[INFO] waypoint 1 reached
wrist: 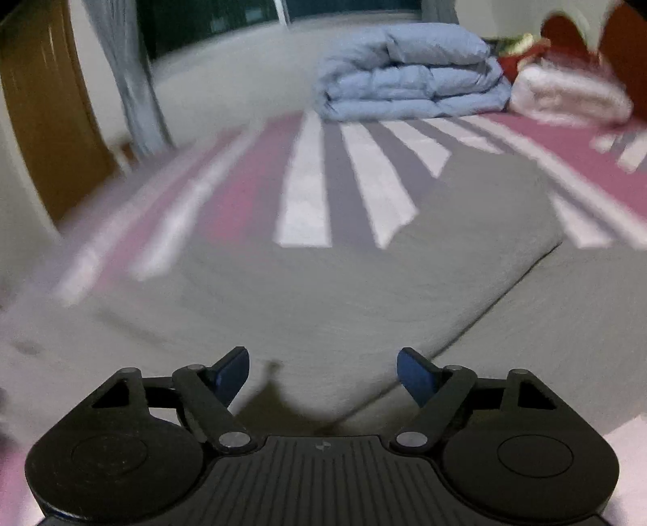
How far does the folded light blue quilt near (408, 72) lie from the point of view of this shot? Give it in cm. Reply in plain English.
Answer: About 61.7 centimetres.
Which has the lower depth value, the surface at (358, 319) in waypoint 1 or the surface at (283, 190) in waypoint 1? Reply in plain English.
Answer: The surface at (358, 319) in waypoint 1 is nearer the lens.
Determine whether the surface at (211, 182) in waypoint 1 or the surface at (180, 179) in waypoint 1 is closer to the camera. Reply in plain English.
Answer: Looks like the surface at (211, 182) in waypoint 1.
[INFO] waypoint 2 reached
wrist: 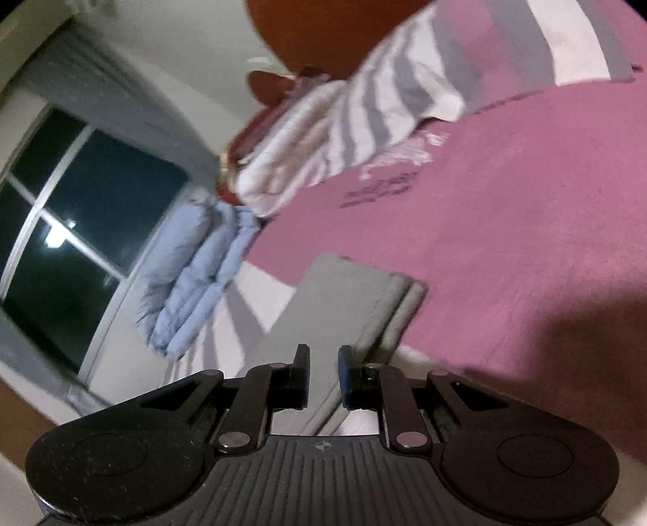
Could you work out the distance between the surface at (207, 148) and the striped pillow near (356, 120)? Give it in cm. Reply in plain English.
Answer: The distance is about 143.8 centimetres.
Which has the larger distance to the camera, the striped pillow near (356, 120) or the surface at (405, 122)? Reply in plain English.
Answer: The striped pillow near (356, 120), I'd say.
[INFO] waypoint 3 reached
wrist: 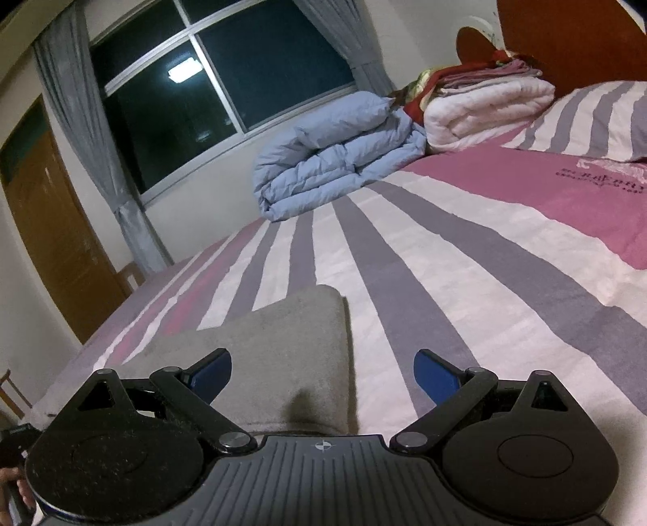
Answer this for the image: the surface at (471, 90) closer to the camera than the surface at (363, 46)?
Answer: Yes
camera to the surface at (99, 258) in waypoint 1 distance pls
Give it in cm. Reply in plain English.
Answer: Somewhere near 43.4 centimetres.
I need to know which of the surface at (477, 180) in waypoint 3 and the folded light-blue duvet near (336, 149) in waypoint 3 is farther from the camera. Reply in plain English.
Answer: Farther: the folded light-blue duvet near (336, 149) in waypoint 3
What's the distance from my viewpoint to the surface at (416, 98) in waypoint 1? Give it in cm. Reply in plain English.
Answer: The surface at (416, 98) in waypoint 1 sits about 65.1 centimetres away.
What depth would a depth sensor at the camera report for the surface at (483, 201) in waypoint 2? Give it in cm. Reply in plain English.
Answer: I'd estimate 18.4 centimetres.
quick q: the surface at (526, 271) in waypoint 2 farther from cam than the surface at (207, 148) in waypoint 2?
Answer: No
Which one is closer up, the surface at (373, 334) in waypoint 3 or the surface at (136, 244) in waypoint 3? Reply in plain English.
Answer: The surface at (373, 334) in waypoint 3 sits closer.
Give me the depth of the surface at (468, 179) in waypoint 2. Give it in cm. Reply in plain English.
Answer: 21.3 centimetres or so.
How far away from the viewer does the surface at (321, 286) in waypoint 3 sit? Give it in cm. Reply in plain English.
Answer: Around 32.1 centimetres.
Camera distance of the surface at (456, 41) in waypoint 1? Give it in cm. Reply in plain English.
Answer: That's 52.9 centimetres.
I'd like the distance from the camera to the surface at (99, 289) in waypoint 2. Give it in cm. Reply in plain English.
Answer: The depth is 150.4 centimetres.
